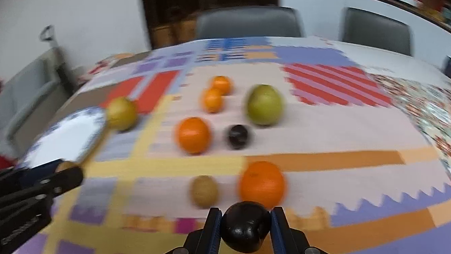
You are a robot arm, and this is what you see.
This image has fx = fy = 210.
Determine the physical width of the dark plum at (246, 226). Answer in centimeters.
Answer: 2.6 centimeters
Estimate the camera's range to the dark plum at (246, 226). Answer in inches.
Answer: Around 4.1 inches.
